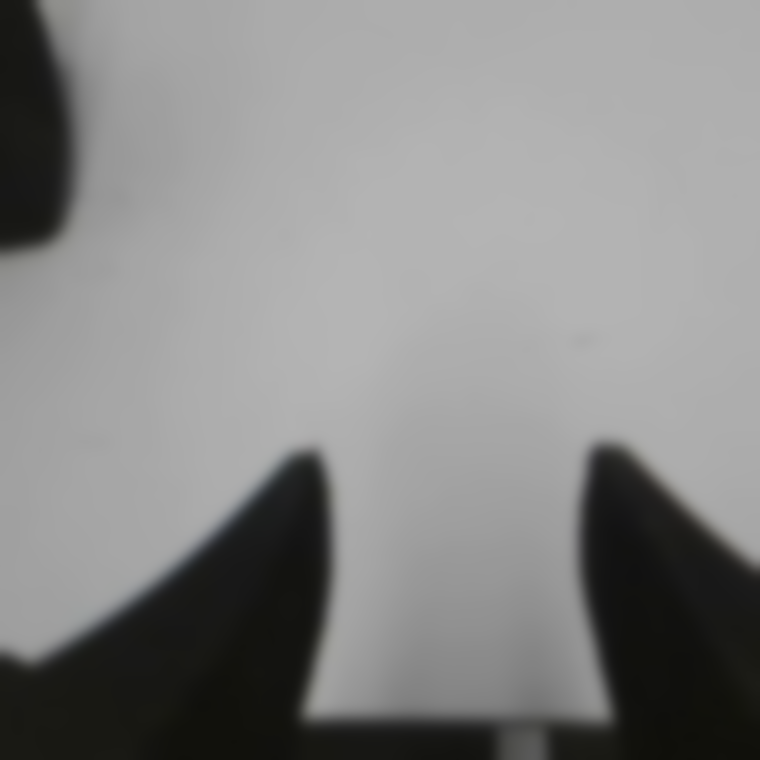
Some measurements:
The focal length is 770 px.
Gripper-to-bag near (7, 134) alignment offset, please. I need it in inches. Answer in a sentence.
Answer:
Depth aside, aligning with the bag near (7, 134) needs a move of 8.4 inches to the left and 0.5 inches up.
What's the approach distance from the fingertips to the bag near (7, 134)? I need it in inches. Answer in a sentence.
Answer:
Only counting the approach direction, the bag near (7, 134) is forward of the fingertip plane by 11.5 inches.
